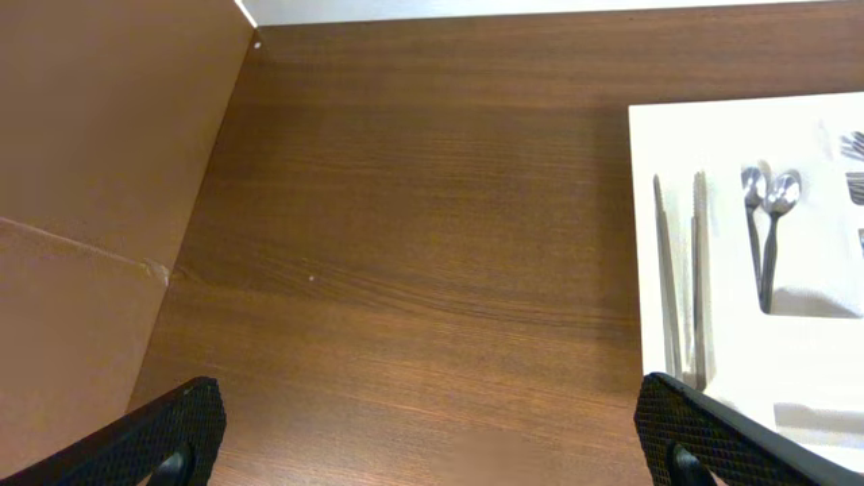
sideways move to the thin metal utensil at (664, 247) - right: 23.9 cm
remaining gripper advance to the thin metal utensil at (664, 247) - 33.3 cm
